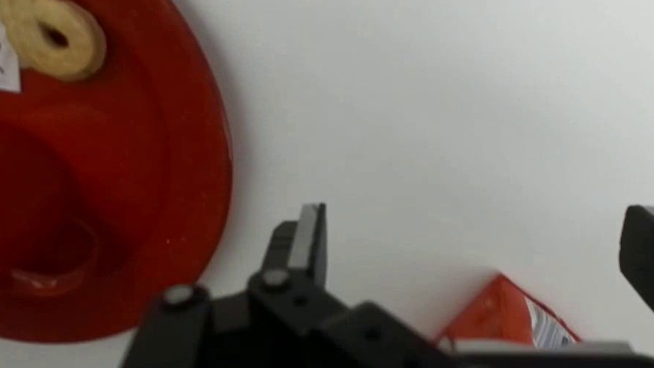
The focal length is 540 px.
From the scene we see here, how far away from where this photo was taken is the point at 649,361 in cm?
9.3

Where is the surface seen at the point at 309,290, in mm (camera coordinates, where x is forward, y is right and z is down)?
(114, -4, 22)

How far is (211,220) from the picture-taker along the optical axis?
29.2 centimetres

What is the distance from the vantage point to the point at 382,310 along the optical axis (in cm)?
9.9

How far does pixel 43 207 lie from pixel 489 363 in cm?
26.7

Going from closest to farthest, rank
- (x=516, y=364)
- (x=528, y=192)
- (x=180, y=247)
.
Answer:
(x=516, y=364) < (x=528, y=192) < (x=180, y=247)

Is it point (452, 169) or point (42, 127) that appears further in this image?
point (42, 127)

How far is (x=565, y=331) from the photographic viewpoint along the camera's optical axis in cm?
29.8

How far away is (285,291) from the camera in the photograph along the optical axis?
4.47 inches

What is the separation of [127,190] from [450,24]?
19.8cm

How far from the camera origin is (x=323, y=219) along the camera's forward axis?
0.502ft

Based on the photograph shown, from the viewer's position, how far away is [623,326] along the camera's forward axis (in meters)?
0.295

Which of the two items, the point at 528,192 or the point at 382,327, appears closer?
the point at 382,327

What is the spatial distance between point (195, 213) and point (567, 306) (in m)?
0.212

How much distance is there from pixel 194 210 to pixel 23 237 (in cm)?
8.0

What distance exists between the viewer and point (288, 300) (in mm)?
111

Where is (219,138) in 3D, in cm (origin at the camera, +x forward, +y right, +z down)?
(27.5, -5.4, -2.3)

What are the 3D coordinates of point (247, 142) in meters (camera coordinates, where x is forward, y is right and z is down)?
(0.291, -0.042, -0.023)

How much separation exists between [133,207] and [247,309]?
219 millimetres

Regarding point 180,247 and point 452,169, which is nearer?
point 452,169

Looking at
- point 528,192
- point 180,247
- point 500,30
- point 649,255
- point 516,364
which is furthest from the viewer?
point 180,247

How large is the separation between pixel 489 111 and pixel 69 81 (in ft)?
0.717

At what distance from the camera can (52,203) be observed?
0.983ft
